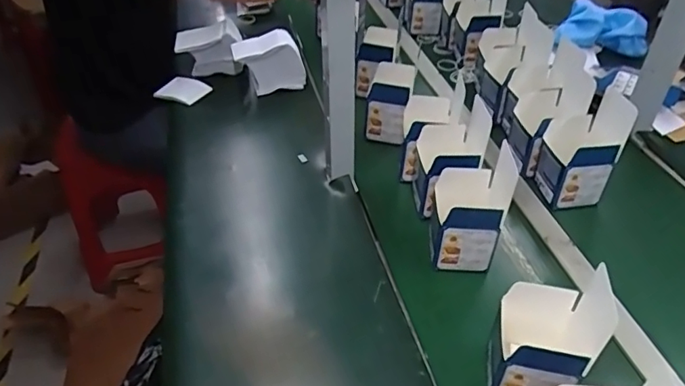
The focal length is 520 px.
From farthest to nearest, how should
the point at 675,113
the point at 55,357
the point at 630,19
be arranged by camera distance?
the point at 55,357 → the point at 630,19 → the point at 675,113

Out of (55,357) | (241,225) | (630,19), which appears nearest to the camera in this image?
(241,225)

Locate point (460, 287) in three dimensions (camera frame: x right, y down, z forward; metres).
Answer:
(0.171, 0.136, 0.749)

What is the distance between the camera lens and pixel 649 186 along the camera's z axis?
2.602 ft

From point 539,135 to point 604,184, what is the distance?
122 mm

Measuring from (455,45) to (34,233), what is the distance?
4.809 ft

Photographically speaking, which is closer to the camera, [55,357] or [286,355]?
[286,355]

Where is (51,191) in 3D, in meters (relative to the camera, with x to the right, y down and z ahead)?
(-0.984, -0.006, 1.751)

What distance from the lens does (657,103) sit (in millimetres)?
894

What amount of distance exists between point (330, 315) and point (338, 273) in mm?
67

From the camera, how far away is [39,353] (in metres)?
1.43

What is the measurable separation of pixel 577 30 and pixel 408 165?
55.1 cm

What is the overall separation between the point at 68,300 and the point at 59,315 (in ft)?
0.27

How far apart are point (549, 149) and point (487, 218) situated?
23.2cm

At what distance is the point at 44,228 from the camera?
5.698ft

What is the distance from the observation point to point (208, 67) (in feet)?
3.65

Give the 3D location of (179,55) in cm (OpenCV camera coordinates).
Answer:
(-34.3, -28.9, 108.8)

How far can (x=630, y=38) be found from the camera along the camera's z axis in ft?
3.59

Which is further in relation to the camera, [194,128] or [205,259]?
[194,128]

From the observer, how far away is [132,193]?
1.69m

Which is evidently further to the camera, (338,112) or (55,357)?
(55,357)

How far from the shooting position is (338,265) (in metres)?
0.75

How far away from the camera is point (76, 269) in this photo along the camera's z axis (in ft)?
5.42
